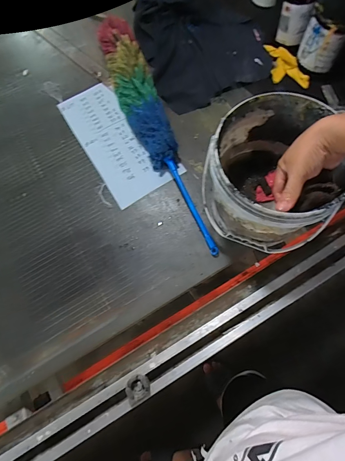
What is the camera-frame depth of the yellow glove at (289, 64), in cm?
76.5
